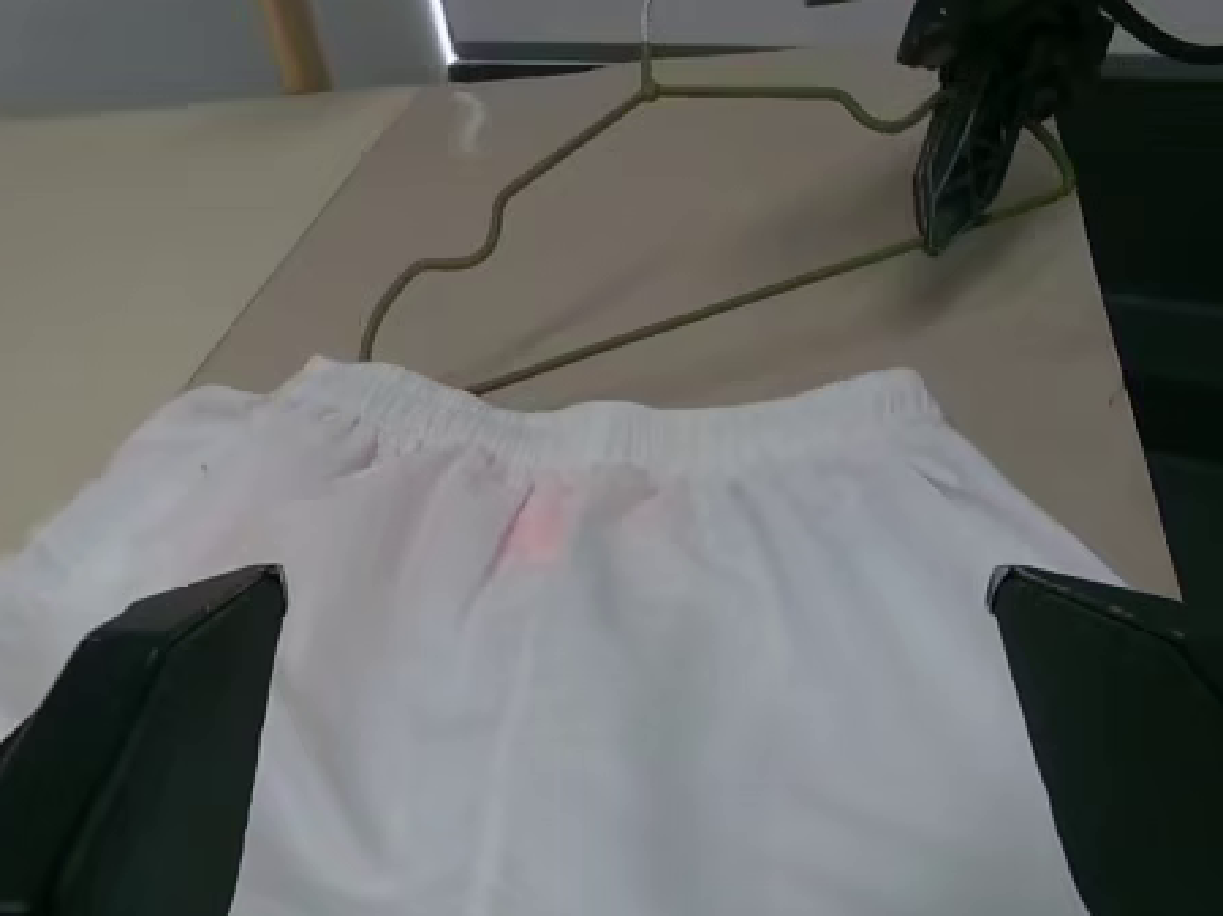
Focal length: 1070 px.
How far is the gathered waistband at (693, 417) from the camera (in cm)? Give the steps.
Actual span ≈ 21.2 cm
Opposite edges: (329, 411), (930, 422)
Span in the image = √((930 − 329)² + (422 − 411)²) = 601 px
Depth = focal length × actual span ÷ span in the image = 1070 × 21.2 ÷ 601 = 37.7 cm
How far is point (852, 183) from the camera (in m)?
0.508
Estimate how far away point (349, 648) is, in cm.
31.8
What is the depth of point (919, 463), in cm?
32.6
